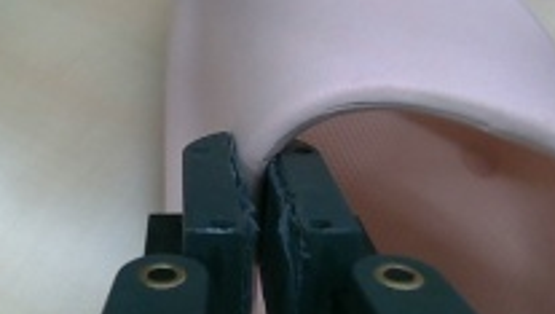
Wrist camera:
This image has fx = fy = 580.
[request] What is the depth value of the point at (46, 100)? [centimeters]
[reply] 18.6 cm
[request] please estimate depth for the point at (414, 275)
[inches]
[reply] 2.9 in
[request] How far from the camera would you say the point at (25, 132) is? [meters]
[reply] 0.179 m
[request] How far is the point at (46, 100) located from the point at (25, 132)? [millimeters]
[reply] 13 mm
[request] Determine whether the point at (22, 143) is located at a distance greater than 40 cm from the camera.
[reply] no
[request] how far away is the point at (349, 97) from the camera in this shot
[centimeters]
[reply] 9.7 cm
